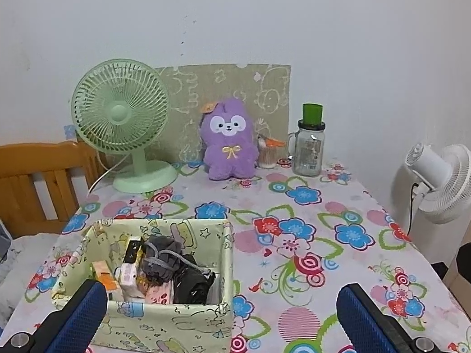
Suppose a bug flipped the camera feed horizontally. Would the white floor fan near (442, 181) then show up to the left or right of the purple plush toy?
Answer: left
If a plate must go to the right of both the green desk fan near (123, 126) and the purple plush toy in the image, which one must it go beside, the purple plush toy or the green desk fan near (123, 126)?
Answer: the purple plush toy
If this photo were turned upside down, would the green desk fan near (123, 126) show up to the left or right of the white floor fan near (442, 181)?
Answer: right
